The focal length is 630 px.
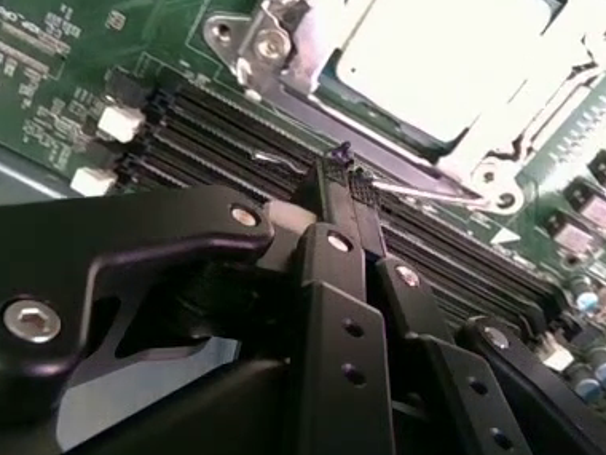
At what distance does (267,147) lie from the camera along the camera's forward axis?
0.585ft

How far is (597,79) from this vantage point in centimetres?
16.2

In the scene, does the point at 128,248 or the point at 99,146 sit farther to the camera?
the point at 99,146

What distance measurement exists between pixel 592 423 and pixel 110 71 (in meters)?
0.142

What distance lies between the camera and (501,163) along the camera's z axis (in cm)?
17.6

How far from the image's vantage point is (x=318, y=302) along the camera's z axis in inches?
3.74

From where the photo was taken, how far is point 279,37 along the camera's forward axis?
0.521ft

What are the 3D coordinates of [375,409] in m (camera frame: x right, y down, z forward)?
(0.009, 0.023, 0.079)

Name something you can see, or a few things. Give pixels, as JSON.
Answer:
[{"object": "thin wire lever", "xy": [428, 193]}]

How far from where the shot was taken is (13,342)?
0.217 ft

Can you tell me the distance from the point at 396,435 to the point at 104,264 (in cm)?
4.6

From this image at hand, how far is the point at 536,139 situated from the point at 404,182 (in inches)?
1.49

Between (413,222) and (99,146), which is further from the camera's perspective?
(413,222)

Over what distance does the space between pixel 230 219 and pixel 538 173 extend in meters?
0.110

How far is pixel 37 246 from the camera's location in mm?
80

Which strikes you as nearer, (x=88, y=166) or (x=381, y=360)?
(x=381, y=360)

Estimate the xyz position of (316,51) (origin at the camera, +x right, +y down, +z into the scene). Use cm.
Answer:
(0.3, -4.4, 15.9)

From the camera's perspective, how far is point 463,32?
0.155m
